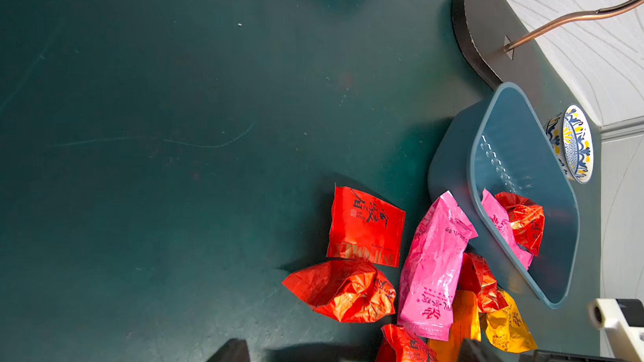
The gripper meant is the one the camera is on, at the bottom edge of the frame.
1. Along the approach vector, what's the offset from the TCP to the pink bag @ (444,232) in cm?
14.1 cm
2. fingertips to the red packet @ (368,222), forward component along the approach axis only in cm?
13.5 cm
3. State whether the pink bag @ (444,232) appears left or right of the gripper.
right
4. depth of the red tea bag @ (347,291)
I need it in cm.
17.8 cm
